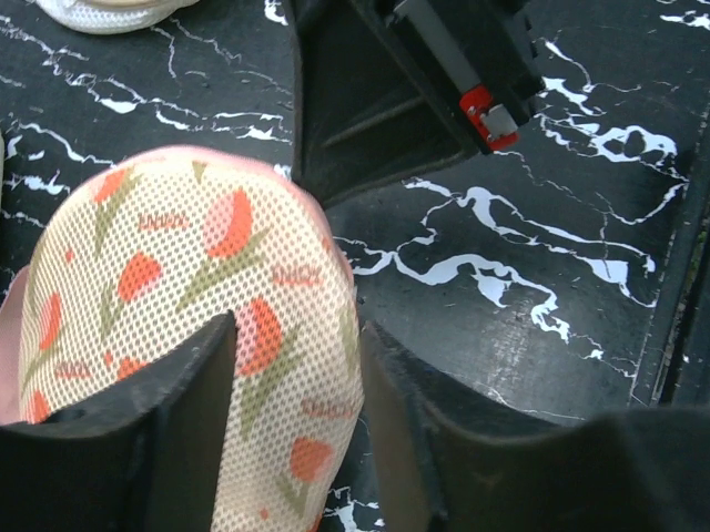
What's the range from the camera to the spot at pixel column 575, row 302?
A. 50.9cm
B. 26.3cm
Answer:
B
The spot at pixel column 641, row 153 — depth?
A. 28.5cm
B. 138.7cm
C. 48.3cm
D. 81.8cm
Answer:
A
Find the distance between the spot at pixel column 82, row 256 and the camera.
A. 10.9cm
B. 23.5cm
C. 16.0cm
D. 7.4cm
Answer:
C
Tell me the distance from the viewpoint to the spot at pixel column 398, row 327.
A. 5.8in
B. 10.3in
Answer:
B
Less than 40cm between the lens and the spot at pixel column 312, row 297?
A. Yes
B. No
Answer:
A
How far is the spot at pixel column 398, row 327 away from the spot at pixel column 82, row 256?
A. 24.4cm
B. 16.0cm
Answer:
B
